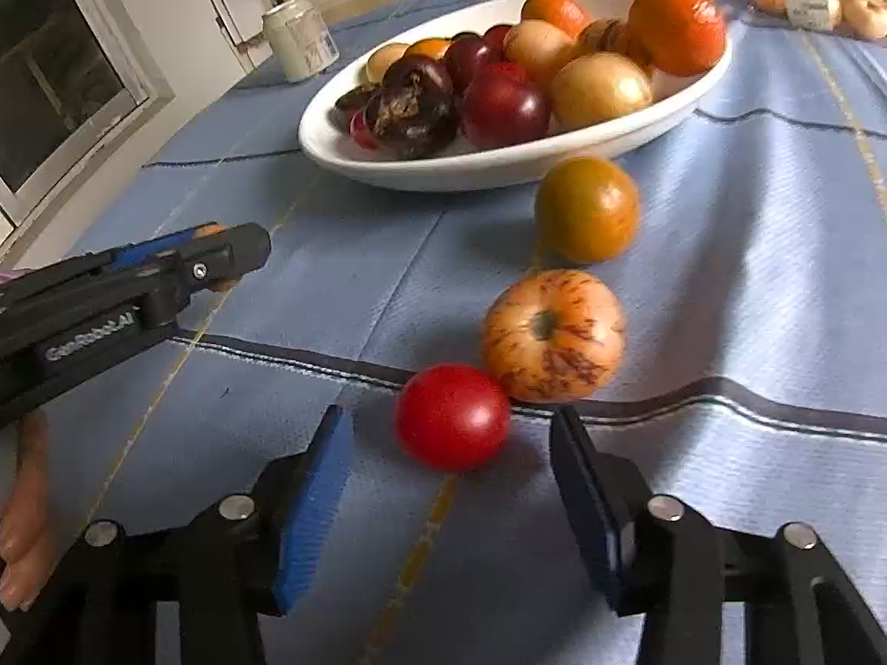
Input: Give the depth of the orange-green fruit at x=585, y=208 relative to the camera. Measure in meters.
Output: about 0.147 m
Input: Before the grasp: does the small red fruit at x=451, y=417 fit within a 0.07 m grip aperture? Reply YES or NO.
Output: YES
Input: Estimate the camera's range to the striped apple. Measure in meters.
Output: about 0.122 m
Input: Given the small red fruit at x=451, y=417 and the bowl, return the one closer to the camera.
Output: the small red fruit
